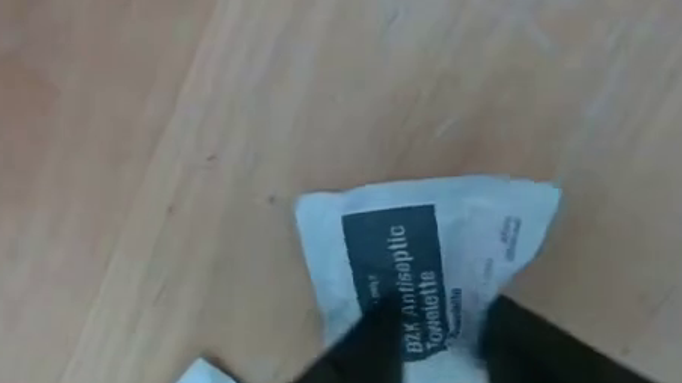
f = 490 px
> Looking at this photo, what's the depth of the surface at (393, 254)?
9.8 centimetres.
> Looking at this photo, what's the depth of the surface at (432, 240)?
9.7 centimetres.
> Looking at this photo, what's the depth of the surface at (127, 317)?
11.3 centimetres.
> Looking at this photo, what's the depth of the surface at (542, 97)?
9.7 centimetres.
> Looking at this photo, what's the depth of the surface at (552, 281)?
10.1 centimetres.
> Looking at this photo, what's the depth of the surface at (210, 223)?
10.9 centimetres.
